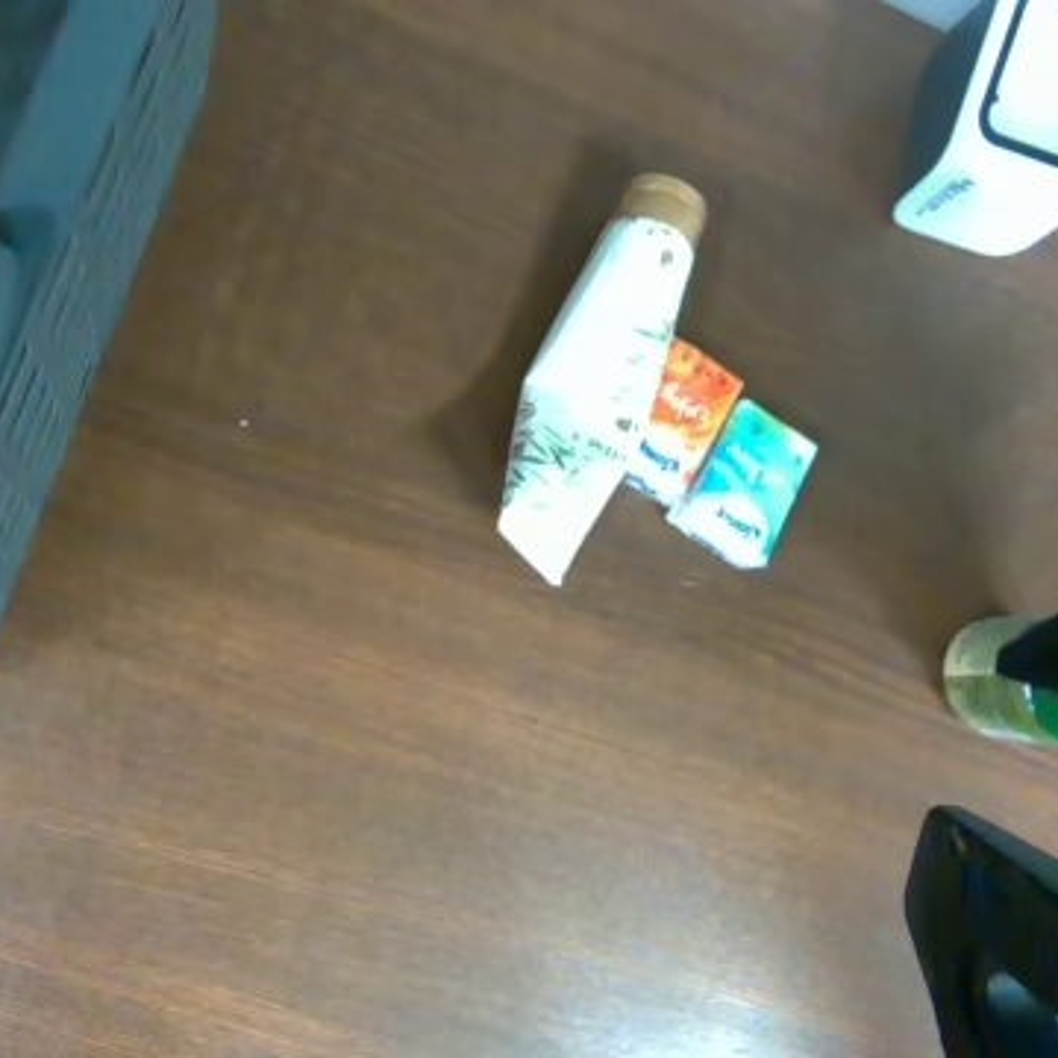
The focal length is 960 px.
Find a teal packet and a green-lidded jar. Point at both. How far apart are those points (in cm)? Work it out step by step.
Teal packet: at (733, 509), depth: about 48.8 cm
Green-lidded jar: at (1009, 709), depth: about 48.7 cm
Gap across the image: about 17.6 cm
Depth gap = 48.8 - 48.7 = 0.1 cm
Distance = sqrt(gap across the image^2 + depth gap^2) = sqrt(17.6^2 + 0.1^2) = 17.6 cm
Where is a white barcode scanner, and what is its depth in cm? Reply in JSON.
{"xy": [1021, 83], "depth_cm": 51.1}
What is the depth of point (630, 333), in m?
0.48
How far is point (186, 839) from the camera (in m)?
0.44
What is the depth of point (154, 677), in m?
0.45
